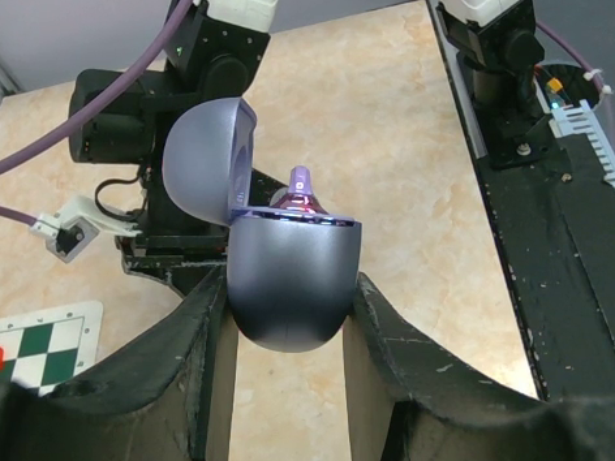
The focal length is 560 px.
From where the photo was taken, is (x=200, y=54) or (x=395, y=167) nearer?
(x=200, y=54)

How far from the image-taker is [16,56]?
3.071ft

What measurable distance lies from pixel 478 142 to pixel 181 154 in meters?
0.54

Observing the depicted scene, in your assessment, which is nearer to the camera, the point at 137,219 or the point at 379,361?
the point at 379,361

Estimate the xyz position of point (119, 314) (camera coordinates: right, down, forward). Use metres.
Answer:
(-0.203, 0.090, 0.600)

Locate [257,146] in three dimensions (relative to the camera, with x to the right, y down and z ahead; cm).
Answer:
(-6.4, -10.6, 70.5)

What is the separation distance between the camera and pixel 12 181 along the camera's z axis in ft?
2.56

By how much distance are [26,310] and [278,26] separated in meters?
0.58

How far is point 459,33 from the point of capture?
21.74 inches

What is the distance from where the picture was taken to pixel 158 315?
23.08 inches

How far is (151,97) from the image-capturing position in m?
0.41

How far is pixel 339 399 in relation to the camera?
1.612ft

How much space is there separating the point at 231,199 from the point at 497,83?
52.8cm

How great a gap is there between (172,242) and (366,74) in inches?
15.52

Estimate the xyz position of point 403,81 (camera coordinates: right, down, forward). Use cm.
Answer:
(12.1, -18.9, 71.3)

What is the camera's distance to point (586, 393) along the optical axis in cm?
44.6

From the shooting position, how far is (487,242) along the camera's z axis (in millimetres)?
548

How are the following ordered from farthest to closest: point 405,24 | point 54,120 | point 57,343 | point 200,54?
1. point 54,120
2. point 405,24
3. point 57,343
4. point 200,54

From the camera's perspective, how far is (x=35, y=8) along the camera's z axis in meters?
0.87

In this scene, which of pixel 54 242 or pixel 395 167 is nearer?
pixel 54 242

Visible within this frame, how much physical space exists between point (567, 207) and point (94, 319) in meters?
0.49

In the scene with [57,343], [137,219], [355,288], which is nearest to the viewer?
[355,288]

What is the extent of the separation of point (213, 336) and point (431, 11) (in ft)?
2.58
